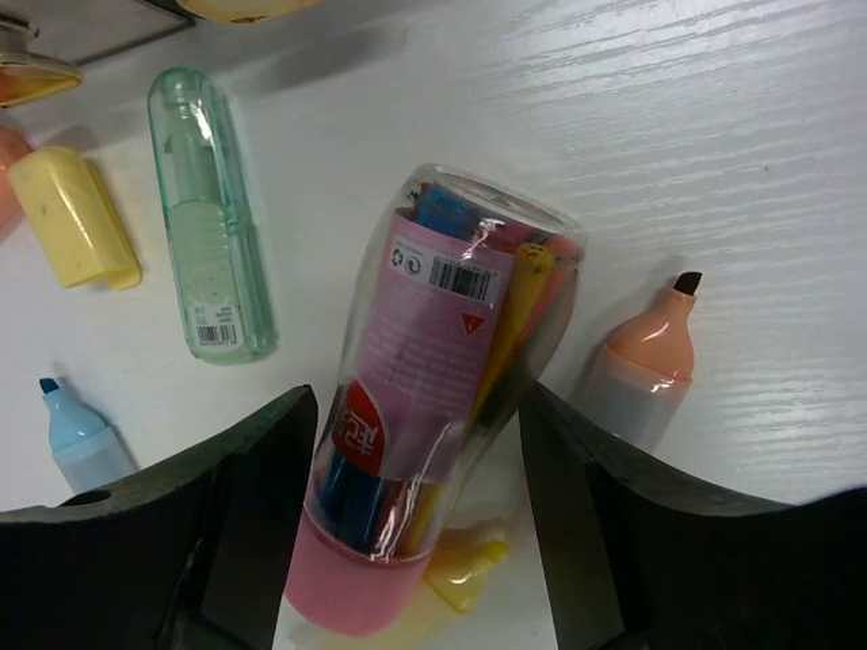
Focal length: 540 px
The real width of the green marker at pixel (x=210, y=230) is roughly 0.027 metres.
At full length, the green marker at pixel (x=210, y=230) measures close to 0.088 metres.
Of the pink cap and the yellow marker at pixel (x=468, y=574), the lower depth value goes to the pink cap.
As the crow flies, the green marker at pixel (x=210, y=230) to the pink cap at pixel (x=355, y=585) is 0.108 metres.
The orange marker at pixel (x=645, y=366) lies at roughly 0.137 metres from the camera.
